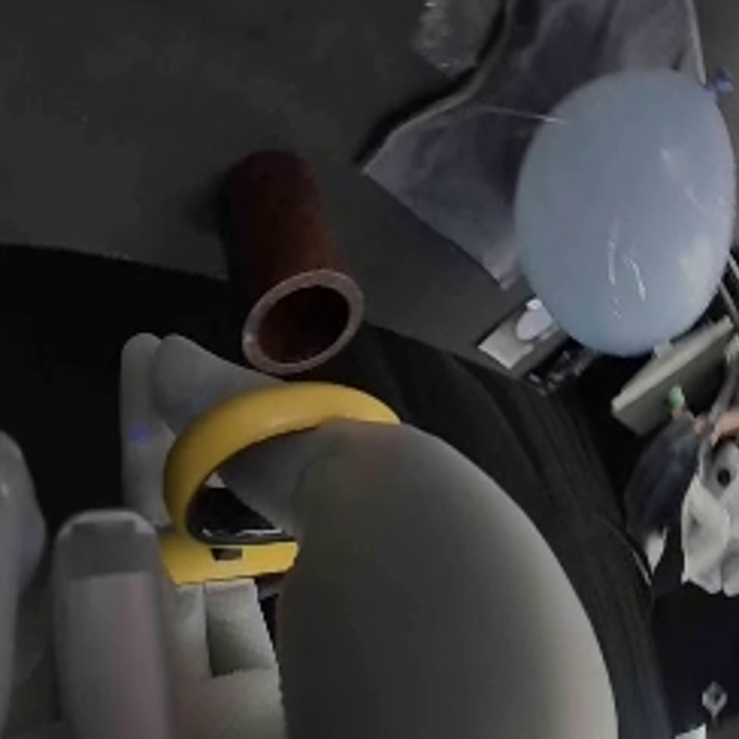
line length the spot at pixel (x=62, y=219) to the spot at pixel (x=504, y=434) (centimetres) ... 155.7
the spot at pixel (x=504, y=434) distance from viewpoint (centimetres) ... 157.6
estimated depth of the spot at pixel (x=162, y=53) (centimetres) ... 21.0
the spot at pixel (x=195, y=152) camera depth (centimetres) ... 26.8
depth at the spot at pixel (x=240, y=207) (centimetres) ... 27.2
